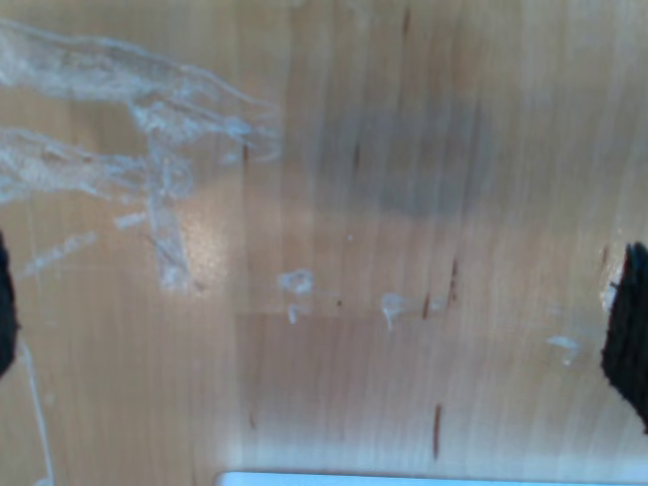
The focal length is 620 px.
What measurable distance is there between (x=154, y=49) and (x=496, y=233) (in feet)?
0.22

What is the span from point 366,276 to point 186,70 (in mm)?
48

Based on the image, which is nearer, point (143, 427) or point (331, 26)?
point (331, 26)

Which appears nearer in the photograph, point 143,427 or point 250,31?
point 250,31

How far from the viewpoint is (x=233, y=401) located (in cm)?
13.2

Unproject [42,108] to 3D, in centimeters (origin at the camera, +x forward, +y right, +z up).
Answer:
(10.5, -4.9, 2.2)

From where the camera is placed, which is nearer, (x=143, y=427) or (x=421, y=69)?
(x=421, y=69)

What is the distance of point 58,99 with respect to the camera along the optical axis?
10.4cm

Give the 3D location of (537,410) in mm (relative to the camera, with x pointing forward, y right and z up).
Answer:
(129, 43, -35)

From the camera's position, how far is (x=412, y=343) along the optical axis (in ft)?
0.40

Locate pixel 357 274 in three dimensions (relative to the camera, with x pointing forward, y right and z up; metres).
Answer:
(0.116, 0.005, -0.006)

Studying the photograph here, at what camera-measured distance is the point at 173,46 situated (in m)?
0.10

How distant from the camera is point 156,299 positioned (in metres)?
0.12

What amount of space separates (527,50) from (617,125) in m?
0.02

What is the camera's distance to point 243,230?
0.11 m

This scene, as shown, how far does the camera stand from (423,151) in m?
0.10

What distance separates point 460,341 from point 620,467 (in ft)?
0.16

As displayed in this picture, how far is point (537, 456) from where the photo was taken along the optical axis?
0.442ft

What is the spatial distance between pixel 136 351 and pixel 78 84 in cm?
5.4

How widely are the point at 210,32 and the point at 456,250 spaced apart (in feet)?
0.18

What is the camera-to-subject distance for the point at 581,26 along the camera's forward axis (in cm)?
9.5
